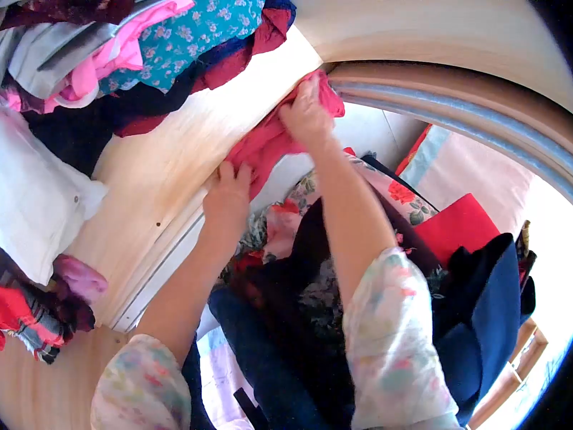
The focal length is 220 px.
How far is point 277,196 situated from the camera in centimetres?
59.6

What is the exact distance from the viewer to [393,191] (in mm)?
456

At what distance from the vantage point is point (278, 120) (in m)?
0.338

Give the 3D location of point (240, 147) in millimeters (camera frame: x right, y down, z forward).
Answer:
(-73, -109, 337)

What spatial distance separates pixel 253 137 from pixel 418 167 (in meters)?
0.495

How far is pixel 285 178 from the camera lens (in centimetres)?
59.5

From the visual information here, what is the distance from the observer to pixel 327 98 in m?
0.366

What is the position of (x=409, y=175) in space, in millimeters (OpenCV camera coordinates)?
(366, -110, 569)

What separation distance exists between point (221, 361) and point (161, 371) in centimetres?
57.6

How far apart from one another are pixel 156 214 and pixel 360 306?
34.2cm

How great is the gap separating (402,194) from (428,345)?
0.371 metres

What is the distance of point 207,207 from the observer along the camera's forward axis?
1.007 ft

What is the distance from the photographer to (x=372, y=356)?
140mm

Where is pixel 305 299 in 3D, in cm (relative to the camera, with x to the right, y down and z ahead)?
(3.7, 15.2, 38.1)

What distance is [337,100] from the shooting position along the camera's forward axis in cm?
38.2

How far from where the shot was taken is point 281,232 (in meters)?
0.559
